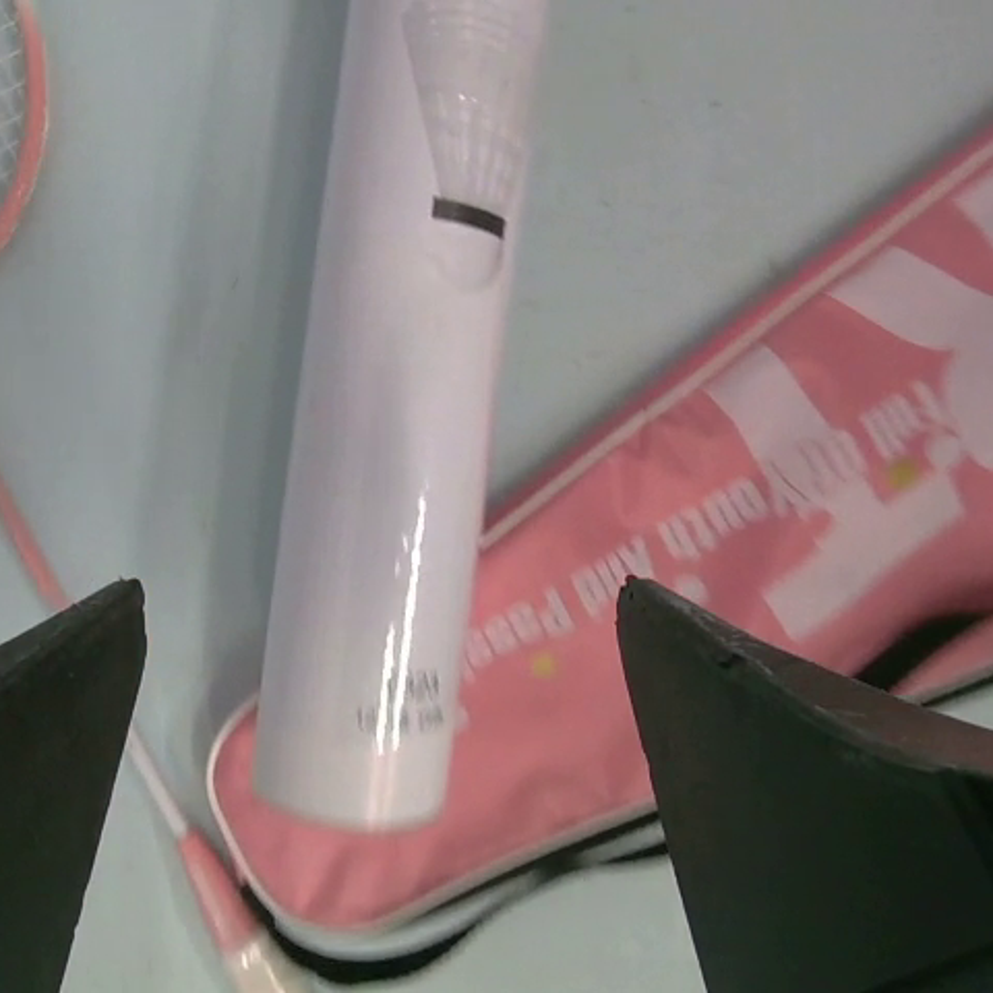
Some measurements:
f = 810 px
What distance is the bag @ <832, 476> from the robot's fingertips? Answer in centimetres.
The bag @ <832, 476> is located 22.5 cm from the end effector's fingertips.
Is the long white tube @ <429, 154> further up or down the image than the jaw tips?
In the image, the long white tube @ <429, 154> appears further up.
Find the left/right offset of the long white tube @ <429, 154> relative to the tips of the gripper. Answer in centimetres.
Seen from the wrist camera, the long white tube @ <429, 154> is offset from the fingertips by 1.3 cm to the right.
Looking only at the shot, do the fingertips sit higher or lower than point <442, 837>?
The fingertips are higher in the shot.
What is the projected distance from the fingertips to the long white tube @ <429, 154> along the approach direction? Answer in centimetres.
Looking down the gripper's axis, the fingertips are behind the long white tube @ <429, 154> by 14.8 cm.
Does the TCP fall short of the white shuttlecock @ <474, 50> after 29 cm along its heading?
No
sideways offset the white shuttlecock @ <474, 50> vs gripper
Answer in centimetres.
Lining my fingers up with the white shuttlecock @ <474, 50> takes a sideways move of 2.7 cm to the right.
